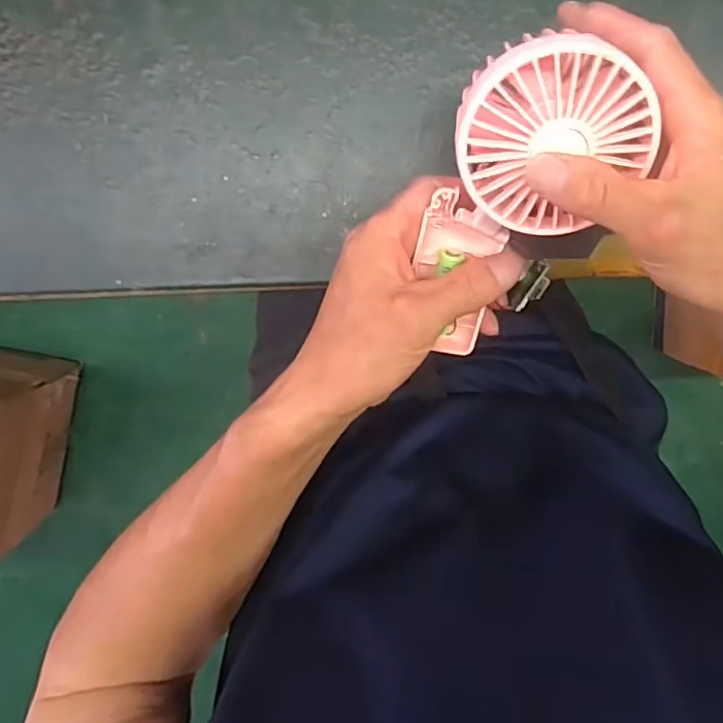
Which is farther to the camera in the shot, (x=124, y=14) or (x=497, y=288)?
(x=124, y=14)

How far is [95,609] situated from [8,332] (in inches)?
35.12

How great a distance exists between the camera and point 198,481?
342 mm

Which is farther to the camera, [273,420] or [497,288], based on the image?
[273,420]

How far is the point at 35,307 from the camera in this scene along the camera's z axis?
1.101 meters

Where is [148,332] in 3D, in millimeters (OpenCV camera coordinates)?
(-361, -63, 1122)

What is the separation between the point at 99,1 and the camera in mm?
328

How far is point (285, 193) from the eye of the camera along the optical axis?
0.348m

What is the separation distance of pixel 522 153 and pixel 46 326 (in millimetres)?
1058

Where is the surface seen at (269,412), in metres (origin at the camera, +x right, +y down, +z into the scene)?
(-0.042, 0.022, 0.313)

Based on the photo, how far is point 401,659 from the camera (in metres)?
0.266

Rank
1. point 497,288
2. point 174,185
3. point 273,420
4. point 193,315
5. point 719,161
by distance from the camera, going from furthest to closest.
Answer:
point 193,315 > point 174,185 > point 273,420 > point 497,288 > point 719,161

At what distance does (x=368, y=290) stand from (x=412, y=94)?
13.8 cm

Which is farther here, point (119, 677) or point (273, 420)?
point (119, 677)

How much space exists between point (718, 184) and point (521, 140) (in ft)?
0.274

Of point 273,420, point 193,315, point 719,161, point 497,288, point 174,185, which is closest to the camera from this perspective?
point 719,161

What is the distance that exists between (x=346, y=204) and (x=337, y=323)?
9.8 centimetres

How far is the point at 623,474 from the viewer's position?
0.372 metres

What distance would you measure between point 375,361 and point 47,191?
8.48 inches

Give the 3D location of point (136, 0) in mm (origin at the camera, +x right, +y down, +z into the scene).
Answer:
(-122, -202, 327)

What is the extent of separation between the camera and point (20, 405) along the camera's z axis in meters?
0.925

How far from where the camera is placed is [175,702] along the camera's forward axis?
0.393 metres

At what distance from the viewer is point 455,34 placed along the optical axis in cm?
32.2
